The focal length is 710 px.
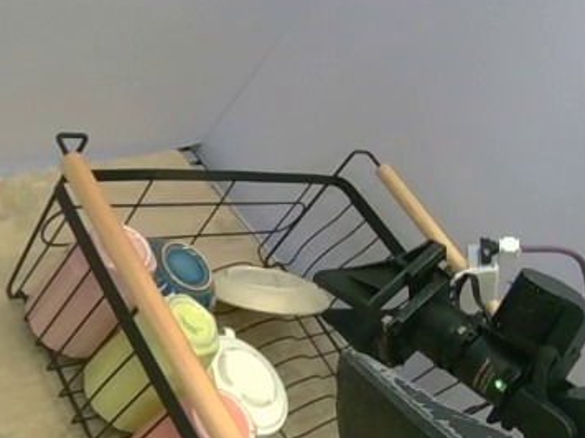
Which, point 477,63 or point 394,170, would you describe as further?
point 394,170

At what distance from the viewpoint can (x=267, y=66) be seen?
1.007m

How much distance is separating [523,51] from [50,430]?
2.096 ft

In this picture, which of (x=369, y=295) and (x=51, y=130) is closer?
(x=369, y=295)

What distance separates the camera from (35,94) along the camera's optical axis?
2.308 feet

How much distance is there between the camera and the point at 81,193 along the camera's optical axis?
49.9 cm

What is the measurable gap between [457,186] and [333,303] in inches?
9.19

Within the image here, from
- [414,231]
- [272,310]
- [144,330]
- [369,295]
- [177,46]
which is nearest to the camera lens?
[144,330]

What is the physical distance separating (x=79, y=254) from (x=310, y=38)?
529mm

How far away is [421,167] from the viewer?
921mm

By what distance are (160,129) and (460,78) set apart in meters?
0.381

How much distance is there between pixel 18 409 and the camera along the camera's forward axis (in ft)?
1.854

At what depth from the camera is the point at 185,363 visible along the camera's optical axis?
454 mm

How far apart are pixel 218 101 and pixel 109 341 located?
1.680 feet

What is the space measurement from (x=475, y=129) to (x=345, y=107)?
168 mm

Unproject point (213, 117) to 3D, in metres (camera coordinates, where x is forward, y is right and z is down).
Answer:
(1.038, -0.118, -0.147)

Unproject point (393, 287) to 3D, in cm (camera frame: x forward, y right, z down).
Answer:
(69.2, 9.1, 6.5)

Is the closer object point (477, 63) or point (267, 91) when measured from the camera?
point (477, 63)

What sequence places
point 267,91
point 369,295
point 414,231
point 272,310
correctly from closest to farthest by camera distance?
point 369,295 < point 272,310 < point 414,231 < point 267,91

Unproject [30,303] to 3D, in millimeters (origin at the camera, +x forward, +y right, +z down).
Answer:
(593, -229, 74)

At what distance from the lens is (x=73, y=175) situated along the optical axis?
0.506m

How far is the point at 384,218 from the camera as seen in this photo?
0.950 m

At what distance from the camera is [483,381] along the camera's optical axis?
0.652 meters
